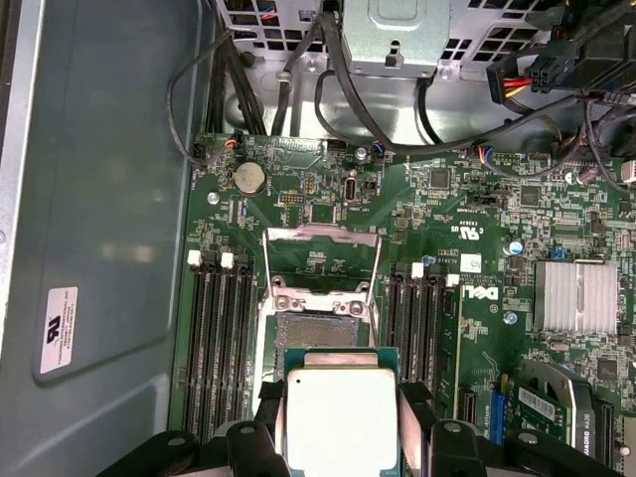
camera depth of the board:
253 millimeters
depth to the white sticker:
145 millimeters
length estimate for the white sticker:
30 millimeters
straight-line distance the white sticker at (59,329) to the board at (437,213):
211 millimeters
